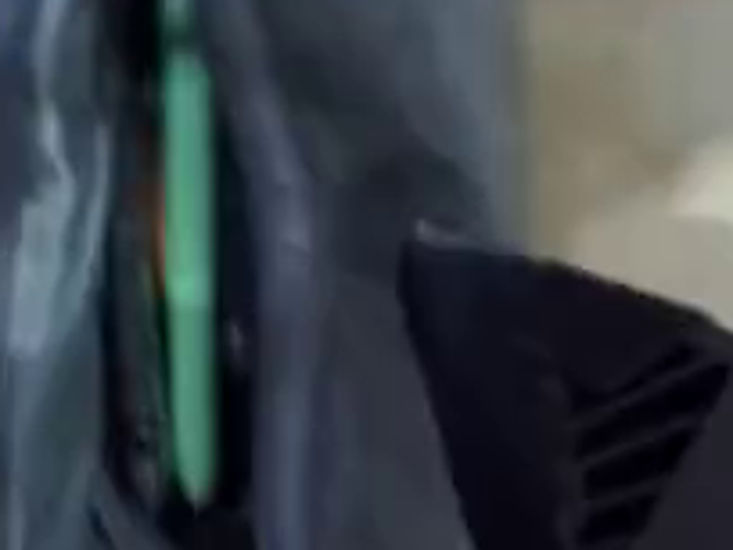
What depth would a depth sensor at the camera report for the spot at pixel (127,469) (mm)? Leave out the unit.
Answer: 274
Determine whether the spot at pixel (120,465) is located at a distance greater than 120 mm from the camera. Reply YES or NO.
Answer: YES.
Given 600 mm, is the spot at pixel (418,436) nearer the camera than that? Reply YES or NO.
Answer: YES.
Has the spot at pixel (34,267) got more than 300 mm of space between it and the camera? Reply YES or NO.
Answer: NO.
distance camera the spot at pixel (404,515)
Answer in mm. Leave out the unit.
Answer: 251
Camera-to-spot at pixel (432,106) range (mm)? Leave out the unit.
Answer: 221
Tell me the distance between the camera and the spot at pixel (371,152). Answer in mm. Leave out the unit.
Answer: 213
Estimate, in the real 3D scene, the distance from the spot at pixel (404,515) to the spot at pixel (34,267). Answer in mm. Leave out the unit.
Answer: 83
